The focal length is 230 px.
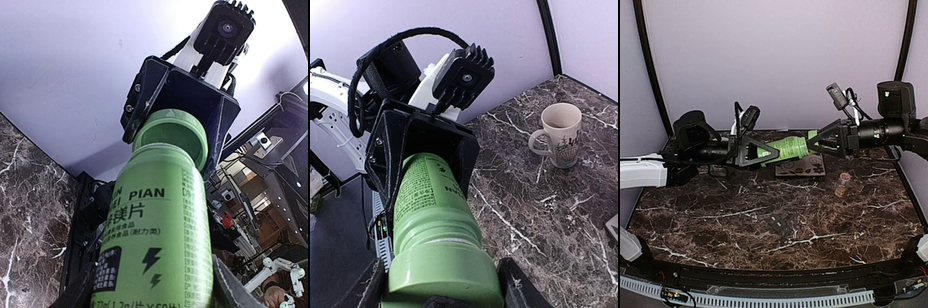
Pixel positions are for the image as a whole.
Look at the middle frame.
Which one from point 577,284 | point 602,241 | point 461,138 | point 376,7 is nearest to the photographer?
point 461,138

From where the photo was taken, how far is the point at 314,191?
817 mm

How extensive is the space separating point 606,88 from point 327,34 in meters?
0.905

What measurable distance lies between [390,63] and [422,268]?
0.226 m

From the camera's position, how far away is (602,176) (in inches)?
18.73

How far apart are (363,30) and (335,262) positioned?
0.701m

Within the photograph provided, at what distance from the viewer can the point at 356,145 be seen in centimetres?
50.9

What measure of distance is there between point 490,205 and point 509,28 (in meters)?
0.607

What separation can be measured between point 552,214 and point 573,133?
0.586 ft

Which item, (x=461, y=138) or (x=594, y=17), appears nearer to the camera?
(x=461, y=138)

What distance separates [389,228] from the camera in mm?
580

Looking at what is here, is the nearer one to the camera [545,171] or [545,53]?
[545,171]

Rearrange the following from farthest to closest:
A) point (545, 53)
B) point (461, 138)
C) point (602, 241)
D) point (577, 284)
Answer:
point (545, 53), point (602, 241), point (577, 284), point (461, 138)

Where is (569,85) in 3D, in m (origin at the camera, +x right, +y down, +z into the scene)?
(0.395, -0.248, 0.757)

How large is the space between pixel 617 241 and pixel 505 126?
0.480m

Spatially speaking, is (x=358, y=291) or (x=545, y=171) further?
(x=545, y=171)

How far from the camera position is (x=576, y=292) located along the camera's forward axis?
0.331 metres

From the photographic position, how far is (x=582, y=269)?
1.171ft

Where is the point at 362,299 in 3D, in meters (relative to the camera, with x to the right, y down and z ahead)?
(-0.032, 0.048, 0.059)

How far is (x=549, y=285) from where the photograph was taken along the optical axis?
36.1cm

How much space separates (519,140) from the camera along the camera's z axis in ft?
2.156

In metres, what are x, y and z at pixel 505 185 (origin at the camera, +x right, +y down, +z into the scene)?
(0.106, 0.079, 0.563)

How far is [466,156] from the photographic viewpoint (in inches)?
8.07
